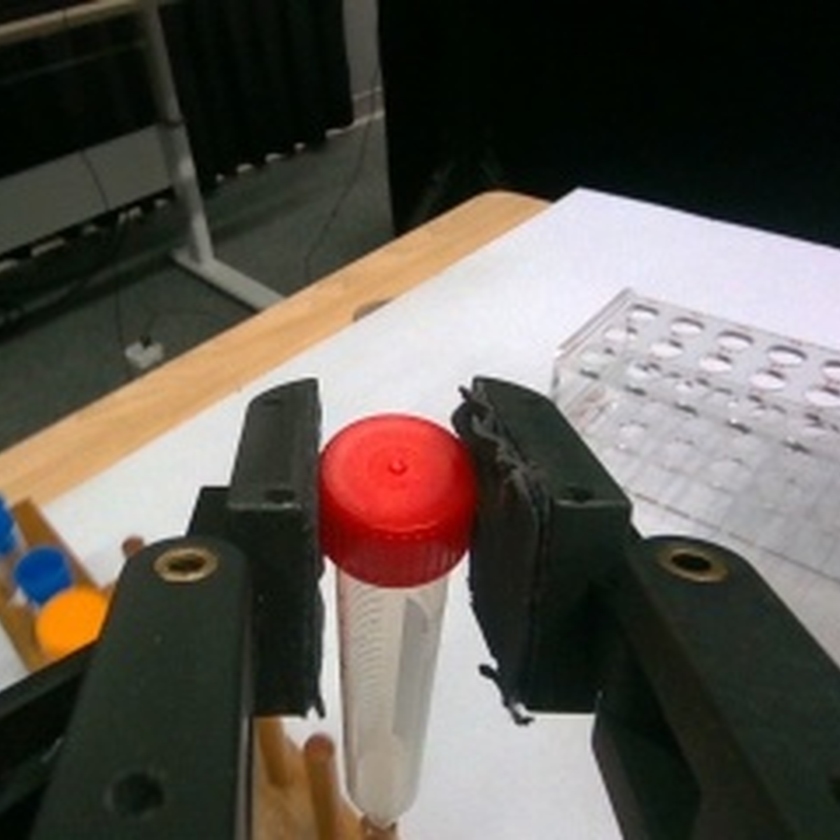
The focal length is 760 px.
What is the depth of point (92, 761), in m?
0.050
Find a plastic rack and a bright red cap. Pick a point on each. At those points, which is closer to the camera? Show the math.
Plastic rack: pixel (754, 414), depth ≈ 33.3 cm
Bright red cap: pixel (393, 495), depth ≈ 8.8 cm
Comparison: 8.8 < 33.3
Answer: bright red cap
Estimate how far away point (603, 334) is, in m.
0.380
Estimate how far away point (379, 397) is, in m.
0.485
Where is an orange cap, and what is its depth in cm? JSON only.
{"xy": [71, 617], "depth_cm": 21.3}
